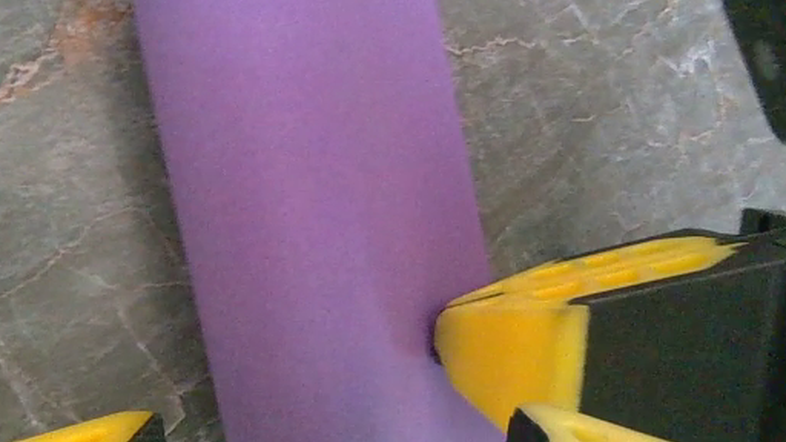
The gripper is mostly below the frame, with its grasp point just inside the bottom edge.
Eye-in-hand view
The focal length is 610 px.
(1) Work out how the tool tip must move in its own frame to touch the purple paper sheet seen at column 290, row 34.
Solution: Left 0.9 centimeters, up 5.1 centimeters, forward 6.0 centimeters
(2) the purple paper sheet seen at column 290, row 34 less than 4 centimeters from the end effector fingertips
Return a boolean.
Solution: False
